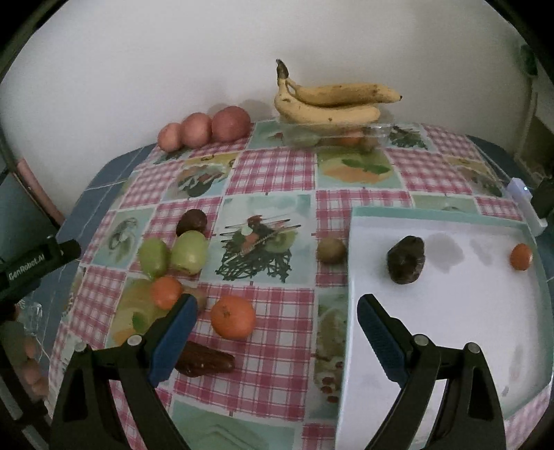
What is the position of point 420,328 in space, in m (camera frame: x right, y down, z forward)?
(0.130, 0.082, 0.146)

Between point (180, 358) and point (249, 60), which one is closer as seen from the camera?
point (180, 358)

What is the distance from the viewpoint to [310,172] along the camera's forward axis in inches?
11.15

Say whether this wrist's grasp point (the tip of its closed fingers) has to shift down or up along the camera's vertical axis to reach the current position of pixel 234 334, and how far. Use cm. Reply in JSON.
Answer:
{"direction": "down", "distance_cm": 4.3}

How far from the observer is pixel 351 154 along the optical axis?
0.986 feet

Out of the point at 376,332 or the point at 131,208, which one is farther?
the point at 131,208

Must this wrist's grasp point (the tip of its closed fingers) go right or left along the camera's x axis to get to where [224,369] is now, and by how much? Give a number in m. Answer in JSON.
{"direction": "left", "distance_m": 0.044}

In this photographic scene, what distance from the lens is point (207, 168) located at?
34.0 centimetres

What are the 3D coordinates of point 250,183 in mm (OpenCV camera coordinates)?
(-36, -76, 291)

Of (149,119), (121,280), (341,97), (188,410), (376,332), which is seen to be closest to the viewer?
(376,332)

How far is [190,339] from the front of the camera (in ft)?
0.599

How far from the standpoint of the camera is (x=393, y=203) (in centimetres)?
22.7

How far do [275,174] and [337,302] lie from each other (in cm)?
19.4

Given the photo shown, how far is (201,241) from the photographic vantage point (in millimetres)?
219

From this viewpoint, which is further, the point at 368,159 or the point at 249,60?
the point at 249,60

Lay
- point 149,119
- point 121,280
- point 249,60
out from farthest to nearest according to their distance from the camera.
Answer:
point 149,119 → point 249,60 → point 121,280

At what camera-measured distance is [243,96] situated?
0.396m

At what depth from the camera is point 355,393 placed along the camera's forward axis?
0.129 meters

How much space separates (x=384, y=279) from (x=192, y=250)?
19.3 cm

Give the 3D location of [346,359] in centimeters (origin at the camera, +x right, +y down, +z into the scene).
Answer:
(5.0, 8.6, 12.6)

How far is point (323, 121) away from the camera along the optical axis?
10.45 inches

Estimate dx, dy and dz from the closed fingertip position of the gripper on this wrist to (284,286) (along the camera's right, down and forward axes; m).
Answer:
(0.007, 0.010, 0.071)

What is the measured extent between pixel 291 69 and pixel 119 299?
0.504 metres

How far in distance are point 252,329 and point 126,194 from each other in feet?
1.287

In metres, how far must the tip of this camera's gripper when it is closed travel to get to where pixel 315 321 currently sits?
0.070

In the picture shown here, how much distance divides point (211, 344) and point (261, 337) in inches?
1.95

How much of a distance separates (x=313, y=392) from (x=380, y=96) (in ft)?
1.311
